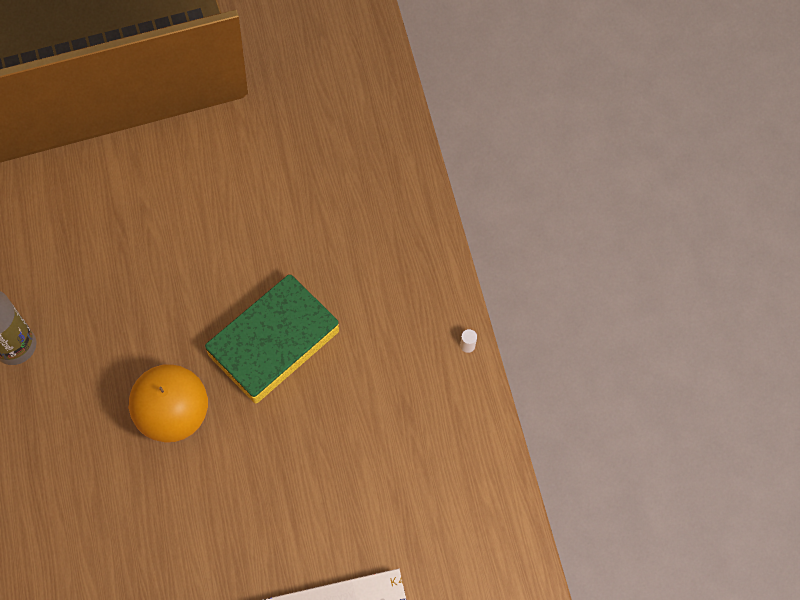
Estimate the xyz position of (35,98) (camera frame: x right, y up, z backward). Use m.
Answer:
(-0.355, 0.196, -1.141)

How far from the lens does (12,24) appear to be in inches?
51.96

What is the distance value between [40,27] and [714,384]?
3.883 ft

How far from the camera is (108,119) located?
1241 millimetres

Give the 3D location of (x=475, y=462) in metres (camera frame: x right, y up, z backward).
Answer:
(0.073, -0.158, -1.138)

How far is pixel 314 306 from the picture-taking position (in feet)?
3.85

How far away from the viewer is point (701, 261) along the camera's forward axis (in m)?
2.01

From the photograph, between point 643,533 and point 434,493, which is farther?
point 643,533

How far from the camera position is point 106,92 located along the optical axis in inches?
46.35

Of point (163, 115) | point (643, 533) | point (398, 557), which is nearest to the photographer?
point (398, 557)

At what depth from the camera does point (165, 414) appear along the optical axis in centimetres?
108.5

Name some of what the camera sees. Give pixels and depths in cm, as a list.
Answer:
- cap [468, 340]: 116.2 cm

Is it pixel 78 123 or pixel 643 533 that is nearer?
pixel 78 123

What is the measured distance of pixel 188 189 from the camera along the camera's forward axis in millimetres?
1253

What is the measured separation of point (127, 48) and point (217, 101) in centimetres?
19.3

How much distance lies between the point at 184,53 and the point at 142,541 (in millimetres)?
472

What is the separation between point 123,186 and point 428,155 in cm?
33.0

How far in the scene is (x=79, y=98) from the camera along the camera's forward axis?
3.842 ft
